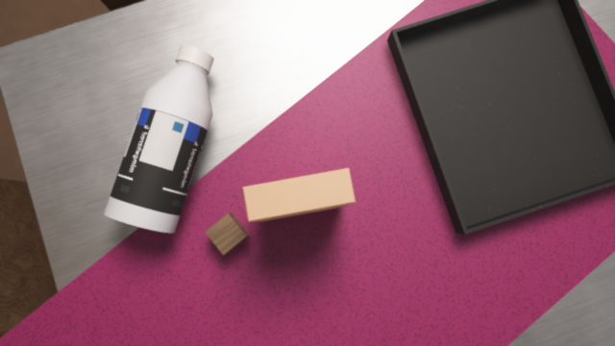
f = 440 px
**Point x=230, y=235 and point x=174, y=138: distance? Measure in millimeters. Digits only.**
92

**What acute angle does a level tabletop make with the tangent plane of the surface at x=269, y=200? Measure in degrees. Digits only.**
0

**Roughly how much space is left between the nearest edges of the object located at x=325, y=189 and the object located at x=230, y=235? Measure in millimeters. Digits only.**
17

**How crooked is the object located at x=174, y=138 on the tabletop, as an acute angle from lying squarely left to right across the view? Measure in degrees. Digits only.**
73

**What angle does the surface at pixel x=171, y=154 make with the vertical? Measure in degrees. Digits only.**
59

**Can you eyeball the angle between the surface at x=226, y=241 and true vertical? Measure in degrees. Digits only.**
90

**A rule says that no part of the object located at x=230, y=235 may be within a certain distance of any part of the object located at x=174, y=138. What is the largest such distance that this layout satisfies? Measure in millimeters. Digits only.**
24

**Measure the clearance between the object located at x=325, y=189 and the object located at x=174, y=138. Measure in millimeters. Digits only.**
56

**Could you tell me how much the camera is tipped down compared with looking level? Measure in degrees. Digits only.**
84

